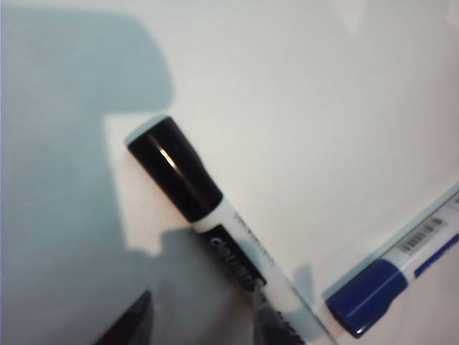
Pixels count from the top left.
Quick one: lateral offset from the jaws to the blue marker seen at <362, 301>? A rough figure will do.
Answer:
right 6 cm
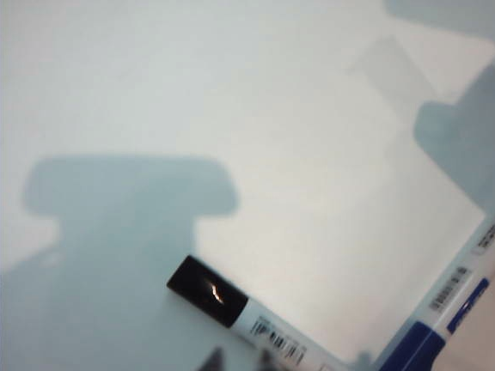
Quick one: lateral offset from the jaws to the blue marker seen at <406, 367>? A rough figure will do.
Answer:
right 6 cm
